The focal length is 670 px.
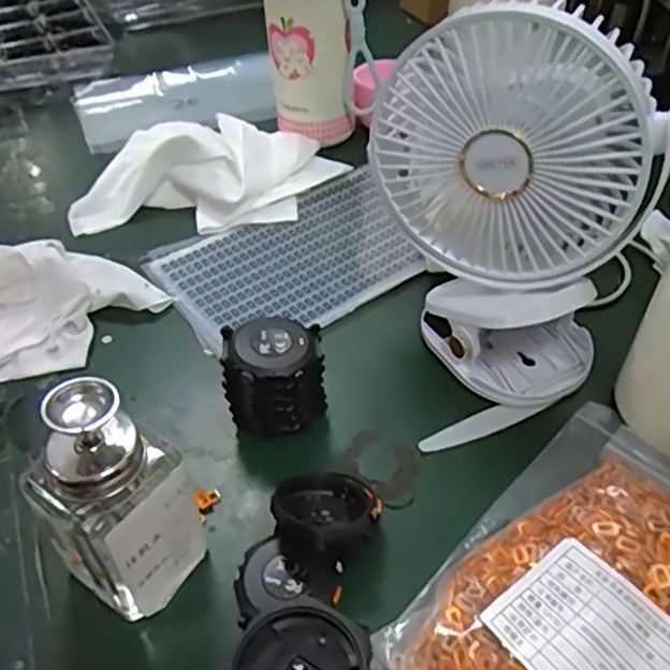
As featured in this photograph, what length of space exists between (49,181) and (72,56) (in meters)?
0.206

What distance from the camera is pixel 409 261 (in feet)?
1.588

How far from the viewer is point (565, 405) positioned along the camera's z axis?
0.399 meters

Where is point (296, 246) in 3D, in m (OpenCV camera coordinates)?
(-0.028, -0.066, 0.500)

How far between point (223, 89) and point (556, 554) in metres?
0.617

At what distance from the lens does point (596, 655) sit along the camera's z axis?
26.8 centimetres

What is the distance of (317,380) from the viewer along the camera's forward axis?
369 millimetres

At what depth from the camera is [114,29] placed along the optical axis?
87.1 centimetres

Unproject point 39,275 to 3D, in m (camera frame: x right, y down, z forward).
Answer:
(-0.190, -0.038, 0.430)

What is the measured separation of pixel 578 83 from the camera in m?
0.369

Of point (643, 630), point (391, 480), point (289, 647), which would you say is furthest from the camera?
point (391, 480)

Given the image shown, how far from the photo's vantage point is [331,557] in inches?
12.67

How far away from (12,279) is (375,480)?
26.7cm

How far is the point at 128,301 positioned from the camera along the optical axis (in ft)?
1.476

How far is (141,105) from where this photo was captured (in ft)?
2.287

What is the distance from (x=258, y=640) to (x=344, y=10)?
0.487m

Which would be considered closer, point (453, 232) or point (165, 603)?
point (165, 603)

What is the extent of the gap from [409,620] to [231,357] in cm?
15.4

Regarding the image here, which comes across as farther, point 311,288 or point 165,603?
point 311,288

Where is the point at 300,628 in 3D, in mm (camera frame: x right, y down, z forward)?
(-13, 107, 245)

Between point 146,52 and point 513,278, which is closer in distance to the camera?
point 513,278

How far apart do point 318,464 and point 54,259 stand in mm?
217

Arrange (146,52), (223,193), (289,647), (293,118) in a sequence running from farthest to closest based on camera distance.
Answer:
(146,52) → (293,118) → (223,193) → (289,647)
